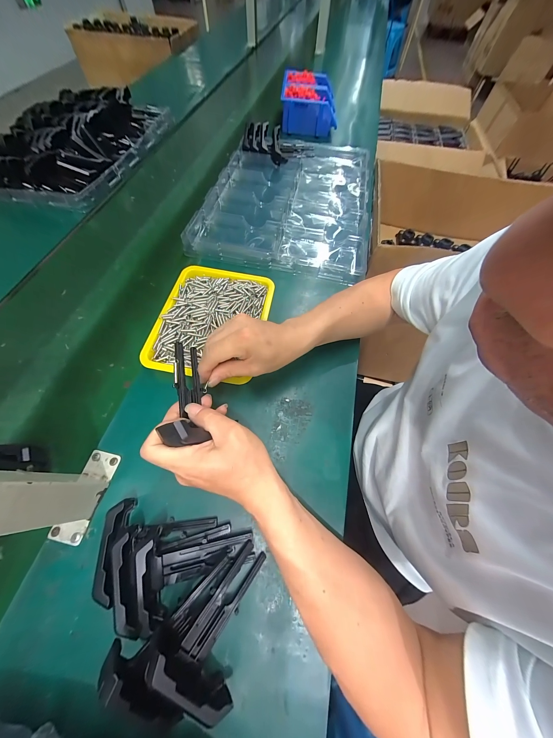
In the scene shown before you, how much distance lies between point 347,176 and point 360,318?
52.5 centimetres

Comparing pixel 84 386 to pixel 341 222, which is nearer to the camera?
pixel 84 386

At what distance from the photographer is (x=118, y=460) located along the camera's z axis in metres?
0.311

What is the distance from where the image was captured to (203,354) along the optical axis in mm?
275

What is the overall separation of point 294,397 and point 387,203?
2.295 feet

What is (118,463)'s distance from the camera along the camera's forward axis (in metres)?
0.310

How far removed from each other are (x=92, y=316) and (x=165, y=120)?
74.1cm

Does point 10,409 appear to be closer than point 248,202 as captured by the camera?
Yes

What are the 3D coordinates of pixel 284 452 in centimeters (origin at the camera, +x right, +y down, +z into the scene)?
(1.1, 11.7, 32.8)

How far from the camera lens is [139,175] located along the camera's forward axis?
629mm

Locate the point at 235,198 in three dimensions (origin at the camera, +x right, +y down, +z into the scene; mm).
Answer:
(-98, -411, 563)

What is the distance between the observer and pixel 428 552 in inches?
9.83

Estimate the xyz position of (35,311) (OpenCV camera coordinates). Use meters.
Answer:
(-0.434, -0.104, 0.421)

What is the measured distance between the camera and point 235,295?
1.367 ft

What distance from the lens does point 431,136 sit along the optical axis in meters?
1.238

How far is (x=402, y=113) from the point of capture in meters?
1.231

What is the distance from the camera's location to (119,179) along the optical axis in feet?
1.968

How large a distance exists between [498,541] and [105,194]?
0.903 metres

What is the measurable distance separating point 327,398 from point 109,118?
938 mm

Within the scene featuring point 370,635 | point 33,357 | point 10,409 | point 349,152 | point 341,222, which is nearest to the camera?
point 370,635

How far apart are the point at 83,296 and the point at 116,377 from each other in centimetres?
19.4

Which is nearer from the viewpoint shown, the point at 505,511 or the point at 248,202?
the point at 505,511

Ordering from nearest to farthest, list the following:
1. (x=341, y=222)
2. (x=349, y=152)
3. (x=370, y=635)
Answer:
(x=370, y=635) < (x=341, y=222) < (x=349, y=152)
